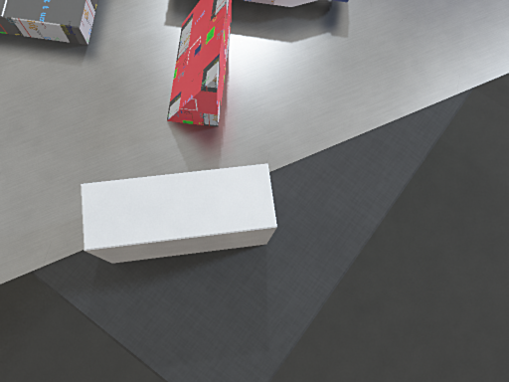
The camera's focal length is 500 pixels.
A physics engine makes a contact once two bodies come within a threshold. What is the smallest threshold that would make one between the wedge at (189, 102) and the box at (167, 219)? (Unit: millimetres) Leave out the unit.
59

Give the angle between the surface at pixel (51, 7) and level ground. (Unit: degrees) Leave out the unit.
0

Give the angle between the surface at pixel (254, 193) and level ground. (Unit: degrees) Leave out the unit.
0

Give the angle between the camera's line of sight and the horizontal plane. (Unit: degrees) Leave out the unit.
76

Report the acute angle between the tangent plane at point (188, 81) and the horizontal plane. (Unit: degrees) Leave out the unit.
65

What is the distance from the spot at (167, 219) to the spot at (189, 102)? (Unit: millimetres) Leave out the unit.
103

